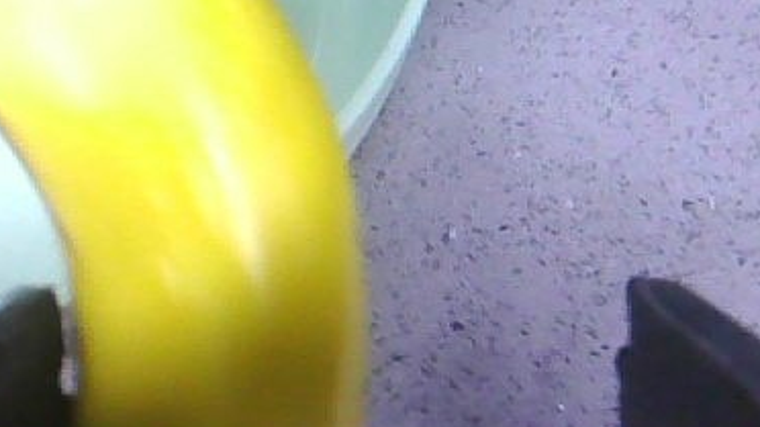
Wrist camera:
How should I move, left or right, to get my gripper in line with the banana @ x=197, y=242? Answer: Left.
